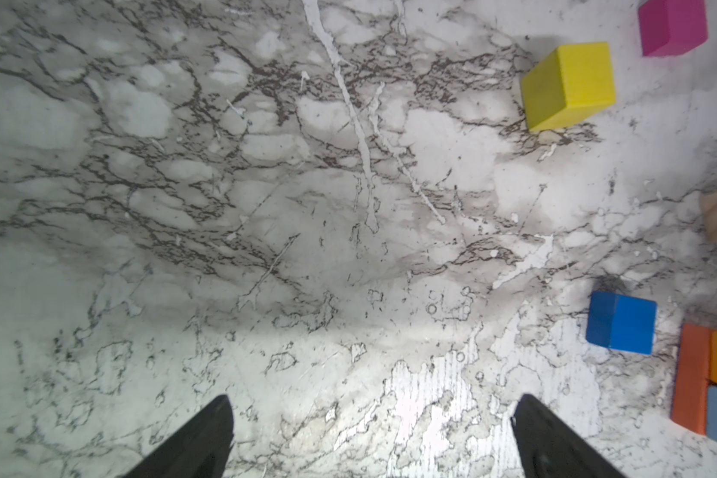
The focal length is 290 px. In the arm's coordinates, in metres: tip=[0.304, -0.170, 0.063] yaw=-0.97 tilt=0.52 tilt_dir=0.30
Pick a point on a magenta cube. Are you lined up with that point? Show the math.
Magenta cube: pixel (672, 21)
Going straight down, the gripper lands at: (348, 353)
Error right in the image ≈ 0.190 m
Error up in the image ≈ 0.180 m
Image right, in the arm's axes = (cos(yaw), sin(yaw)) = (cos(-0.97), sin(-0.97)) = (0.565, -0.825)
Image up, in the arm's axes = (-sin(yaw), cos(yaw)) = (0.825, 0.565)
Move = error right · image right + error up · image up = 0.190 · (0.565, -0.825) + 0.180 · (0.825, 0.565) = (0.256, -0.055) m
New position = tip + move = (0.304, -0.170) + (0.256, -0.055) = (0.560, -0.225) m
Length of the move = √(0.256² + (-0.055)²) = 0.262 m
Lined up (within 0.02 m)? 0.262 ≥ 0.02, so no
